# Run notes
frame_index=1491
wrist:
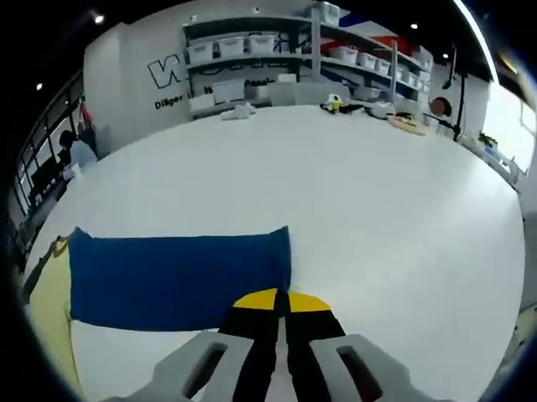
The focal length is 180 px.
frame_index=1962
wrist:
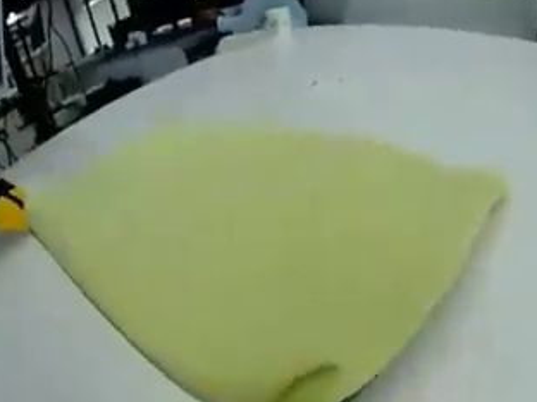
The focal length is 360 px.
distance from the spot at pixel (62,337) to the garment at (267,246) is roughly 13.4 cm
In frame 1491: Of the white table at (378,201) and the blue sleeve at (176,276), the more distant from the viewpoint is the white table.
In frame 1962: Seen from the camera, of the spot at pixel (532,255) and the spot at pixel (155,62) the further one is the spot at pixel (155,62).
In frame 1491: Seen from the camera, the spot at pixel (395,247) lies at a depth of 16.2 cm.
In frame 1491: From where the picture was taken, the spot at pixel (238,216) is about 21.0 cm away.
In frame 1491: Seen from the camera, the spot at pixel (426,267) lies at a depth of 13.5 cm.
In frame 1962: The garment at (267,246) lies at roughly 18.9 cm from the camera.
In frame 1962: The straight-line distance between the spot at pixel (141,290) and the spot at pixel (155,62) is 239.5 cm.
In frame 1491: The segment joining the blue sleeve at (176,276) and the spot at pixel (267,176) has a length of 19.7 cm.
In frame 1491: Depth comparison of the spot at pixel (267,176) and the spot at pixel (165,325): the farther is the spot at pixel (267,176).
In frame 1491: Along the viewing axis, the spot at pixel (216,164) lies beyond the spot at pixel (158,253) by 16.2 cm.
